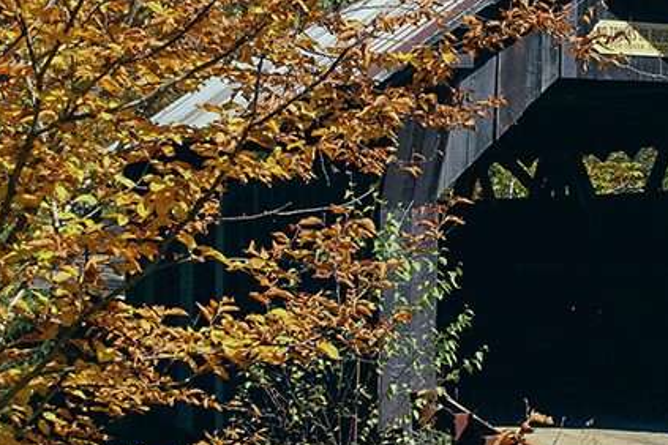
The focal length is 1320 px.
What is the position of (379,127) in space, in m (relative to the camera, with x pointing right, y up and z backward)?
(0.15, 0.32, -4.38)

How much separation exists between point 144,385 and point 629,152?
1032cm

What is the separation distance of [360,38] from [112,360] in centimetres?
134

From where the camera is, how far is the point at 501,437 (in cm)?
384

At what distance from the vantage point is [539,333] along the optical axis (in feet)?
52.7

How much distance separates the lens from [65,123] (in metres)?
3.67

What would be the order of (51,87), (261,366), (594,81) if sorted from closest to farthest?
(51,87), (261,366), (594,81)

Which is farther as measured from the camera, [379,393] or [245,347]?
[379,393]

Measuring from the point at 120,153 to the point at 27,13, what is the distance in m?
0.90

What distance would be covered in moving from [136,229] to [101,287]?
11.7 inches

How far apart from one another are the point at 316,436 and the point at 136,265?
16.4ft

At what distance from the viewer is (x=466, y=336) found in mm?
16987

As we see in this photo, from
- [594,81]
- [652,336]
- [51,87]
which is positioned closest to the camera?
[51,87]

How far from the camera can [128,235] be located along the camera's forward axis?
3963mm

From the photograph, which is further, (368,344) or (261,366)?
(261,366)

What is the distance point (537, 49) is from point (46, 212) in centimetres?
567

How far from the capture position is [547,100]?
1261 centimetres

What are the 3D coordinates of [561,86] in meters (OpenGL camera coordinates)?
(1.88, 1.13, -10.83)

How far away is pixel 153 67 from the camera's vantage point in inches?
158

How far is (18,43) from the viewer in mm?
3613

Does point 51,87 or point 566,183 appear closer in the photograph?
point 51,87

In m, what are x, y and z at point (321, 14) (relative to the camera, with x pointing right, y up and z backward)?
(-0.04, 0.63, -4.02)

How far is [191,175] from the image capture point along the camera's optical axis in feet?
13.3
